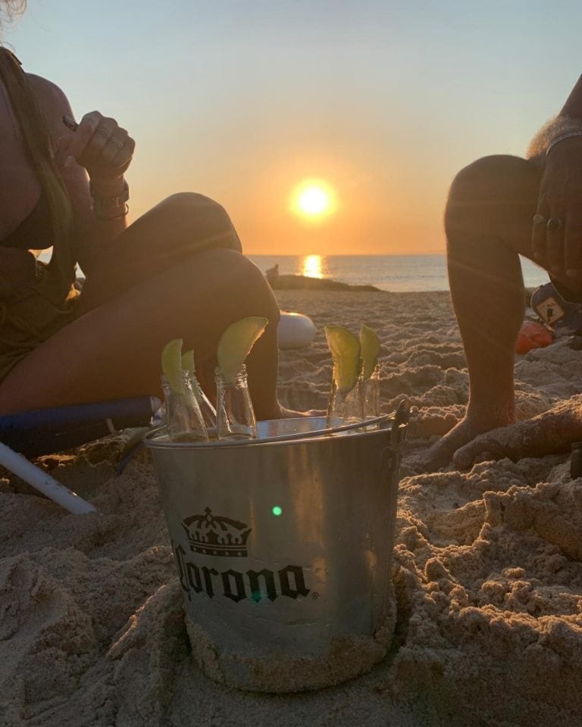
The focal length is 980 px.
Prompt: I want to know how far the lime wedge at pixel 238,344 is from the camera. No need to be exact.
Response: 831 millimeters

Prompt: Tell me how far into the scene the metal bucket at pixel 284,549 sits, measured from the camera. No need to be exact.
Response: 775 millimeters

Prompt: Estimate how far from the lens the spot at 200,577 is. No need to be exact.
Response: 800 millimeters

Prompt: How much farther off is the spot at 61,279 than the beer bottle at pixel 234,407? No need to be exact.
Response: 424 millimeters

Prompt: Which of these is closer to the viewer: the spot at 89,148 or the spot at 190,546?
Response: The spot at 190,546

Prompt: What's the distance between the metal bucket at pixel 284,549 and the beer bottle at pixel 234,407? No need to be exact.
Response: 151 millimeters

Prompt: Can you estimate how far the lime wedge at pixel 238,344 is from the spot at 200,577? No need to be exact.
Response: 196 millimeters

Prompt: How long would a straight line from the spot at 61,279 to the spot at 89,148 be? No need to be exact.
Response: 196 millimeters

